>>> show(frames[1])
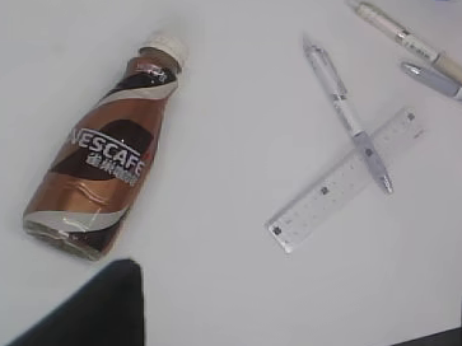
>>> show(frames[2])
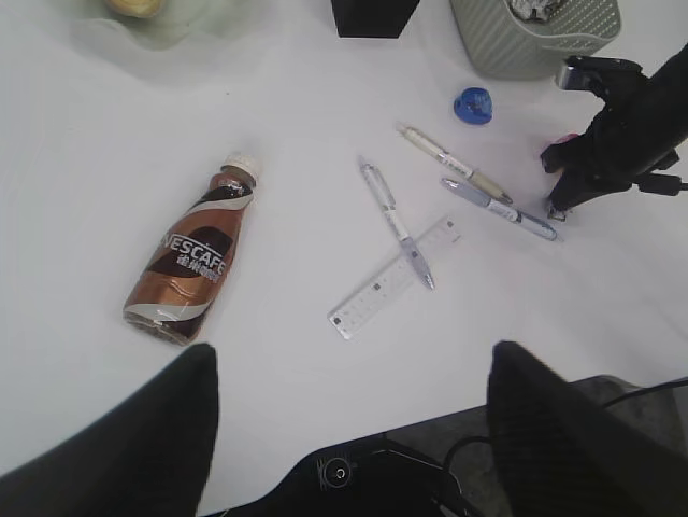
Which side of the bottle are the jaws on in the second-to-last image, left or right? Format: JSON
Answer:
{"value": "right"}
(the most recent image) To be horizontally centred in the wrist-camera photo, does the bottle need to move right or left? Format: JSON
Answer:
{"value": "right"}
